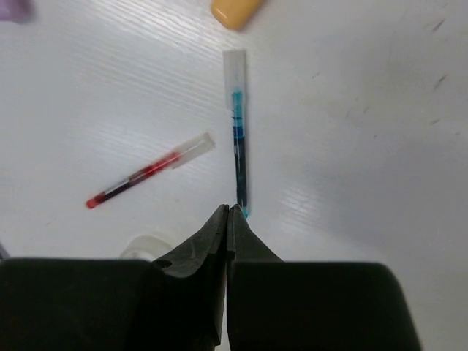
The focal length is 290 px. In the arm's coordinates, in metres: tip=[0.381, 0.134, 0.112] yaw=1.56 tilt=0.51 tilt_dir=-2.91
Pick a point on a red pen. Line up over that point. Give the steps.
Red pen: pixel (200, 144)
Spot straight below the gripper: (250, 152)
Offset right in the image ≈ -0.043 m
Offset up in the image ≈ 0.006 m
Image right, in the arm's axes = (cos(yaw), sin(yaw)) = (cos(1.56), sin(1.56)) = (0.011, 1.000)
Image up, in the arm's axes = (-sin(yaw), cos(yaw)) = (-1.000, 0.011)
Move = offset right · image right + offset up · image up = -0.043 · (0.011, 1.000) + 0.006 · (-1.000, 0.011) = (-0.006, -0.043) m
Target = tip + move = (0.381, 0.134) + (-0.006, -0.043) = (0.375, 0.091) m
Length of the move = √((-0.006)² + (-0.043)²) = 0.043 m
Lined up already (within 0.02 m)? 0.043 ≥ 0.02, so no
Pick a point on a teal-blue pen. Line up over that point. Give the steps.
Teal-blue pen: pixel (235, 58)
Spot straight below the gripper: (250, 152)
Offset right in the image ≈ -0.013 m
Offset up in the image ≈ 0.074 m
Image right, in the arm's axes = (cos(yaw), sin(yaw)) = (cos(1.56), sin(1.56)) = (0.011, 1.000)
Image up, in the arm's axes = (-sin(yaw), cos(yaw)) = (-1.000, 0.011)
Move = offset right · image right + offset up · image up = -0.013 · (0.011, 1.000) + 0.074 · (-1.000, 0.011) = (-0.074, -0.012) m
Target = tip + move = (0.381, 0.134) + (-0.074, -0.012) = (0.307, 0.122) m
Length of the move = √((-0.074)² + (-0.012)²) = 0.075 m
Lined up already (within 0.02 m)? 0.075 ≥ 0.02, so no
